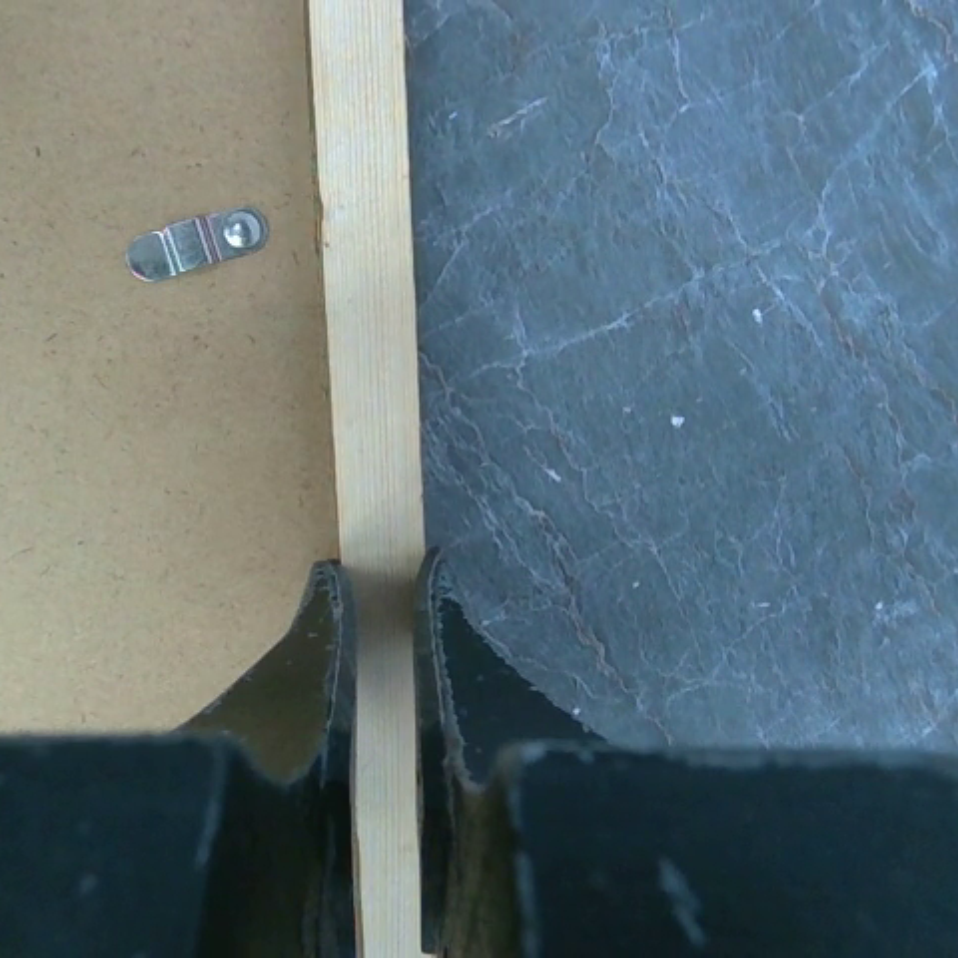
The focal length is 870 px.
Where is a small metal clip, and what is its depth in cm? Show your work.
Position in the image: (214, 238)
Opposite edges: (128, 264), (265, 221)
Span in the image = sqrt((265 - 128)^2 + (264 - 221)^2) = 144 px
True span ≈ 2.3 cm
Distance = focal length * true span / span in the image = 870 * 2.3 / 144 = 13.9 cm
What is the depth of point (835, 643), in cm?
18.4
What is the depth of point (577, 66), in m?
0.15
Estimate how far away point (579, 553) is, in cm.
17.2
